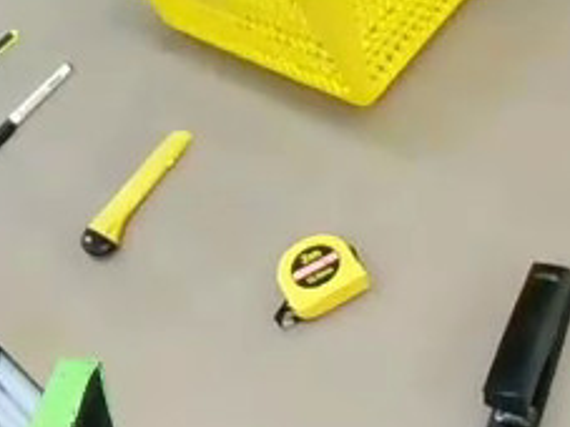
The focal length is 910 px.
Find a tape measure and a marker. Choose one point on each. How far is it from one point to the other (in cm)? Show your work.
Tape measure: at (322, 272), depth: about 66.8 cm
Marker: at (26, 109), depth: about 91.7 cm
Offset across the image: about 33.8 cm
Depth offset = 91.7 - 66.8 = 24.9 cm
Distance = sqrt(offset across the image^2 + depth offset^2) = sqrt(33.8^2 + 24.9^2) = 42.0 cm
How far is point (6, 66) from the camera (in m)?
0.990
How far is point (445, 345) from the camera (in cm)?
62.0
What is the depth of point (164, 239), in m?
0.754
